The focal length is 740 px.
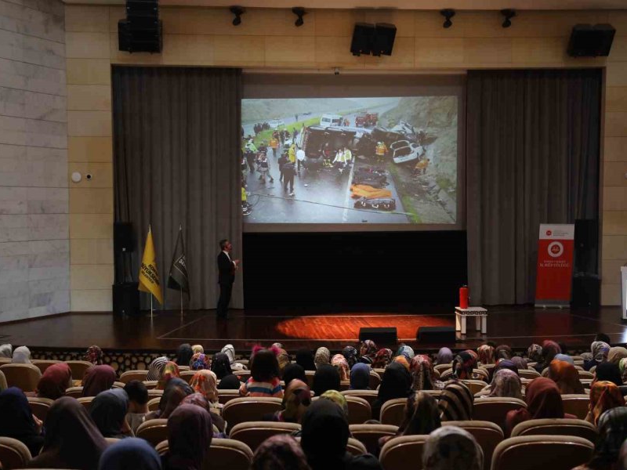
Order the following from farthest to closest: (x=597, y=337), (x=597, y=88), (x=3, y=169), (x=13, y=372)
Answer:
1. (x=597, y=88)
2. (x=3, y=169)
3. (x=597, y=337)
4. (x=13, y=372)

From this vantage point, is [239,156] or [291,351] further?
[239,156]

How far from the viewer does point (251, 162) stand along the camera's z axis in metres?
12.7

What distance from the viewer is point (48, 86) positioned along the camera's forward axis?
1160cm

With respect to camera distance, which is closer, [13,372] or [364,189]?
[13,372]

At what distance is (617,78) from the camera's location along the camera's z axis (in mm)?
12513

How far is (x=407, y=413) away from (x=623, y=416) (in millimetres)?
863

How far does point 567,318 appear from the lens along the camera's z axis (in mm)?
11113

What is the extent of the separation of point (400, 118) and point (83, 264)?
5841 millimetres

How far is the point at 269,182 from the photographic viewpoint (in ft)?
41.5

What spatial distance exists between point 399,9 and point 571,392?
8.92 m

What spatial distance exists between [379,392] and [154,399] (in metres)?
1.32

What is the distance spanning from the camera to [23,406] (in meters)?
3.31

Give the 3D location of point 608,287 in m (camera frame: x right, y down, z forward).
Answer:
(4.99, 0.89, 12.64)

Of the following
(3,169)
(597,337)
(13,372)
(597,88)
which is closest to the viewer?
(13,372)

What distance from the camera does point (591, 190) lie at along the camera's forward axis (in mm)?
13024

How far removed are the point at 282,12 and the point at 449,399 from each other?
387 inches

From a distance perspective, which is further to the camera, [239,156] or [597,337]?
[239,156]

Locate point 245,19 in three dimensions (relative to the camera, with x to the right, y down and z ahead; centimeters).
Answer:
(-111, -354, 1218)

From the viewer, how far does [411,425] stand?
311 cm

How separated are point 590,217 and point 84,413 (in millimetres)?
11706

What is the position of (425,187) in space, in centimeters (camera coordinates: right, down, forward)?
(193, -81, 1277)

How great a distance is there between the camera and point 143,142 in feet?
40.8
